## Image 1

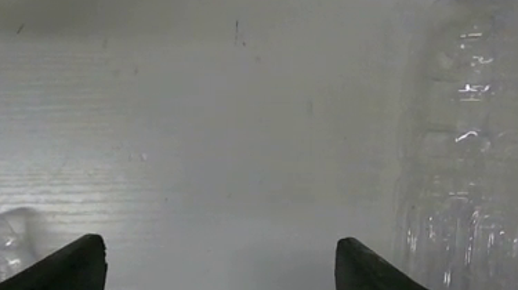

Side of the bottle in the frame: right.
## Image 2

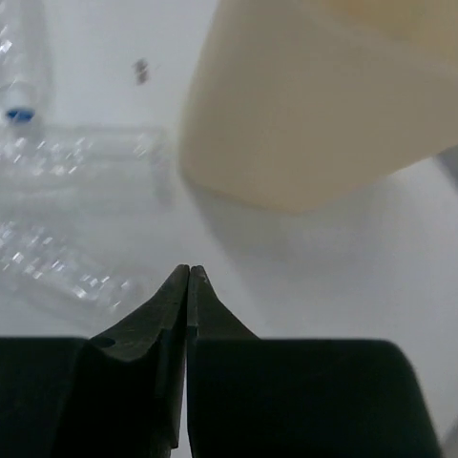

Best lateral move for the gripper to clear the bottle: right.
